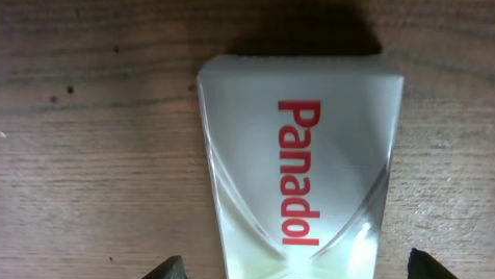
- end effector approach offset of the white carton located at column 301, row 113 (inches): 0.5
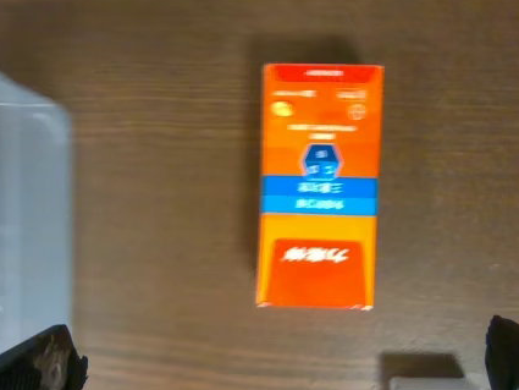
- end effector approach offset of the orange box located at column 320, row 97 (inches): 6.7
